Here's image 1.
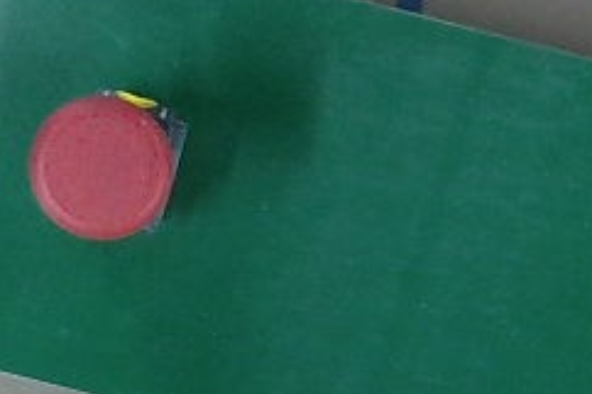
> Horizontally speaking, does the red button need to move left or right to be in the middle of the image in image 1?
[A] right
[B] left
A
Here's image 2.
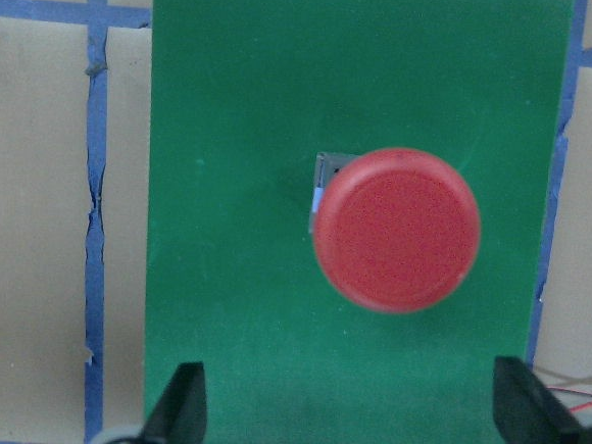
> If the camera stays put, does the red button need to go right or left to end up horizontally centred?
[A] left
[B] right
A
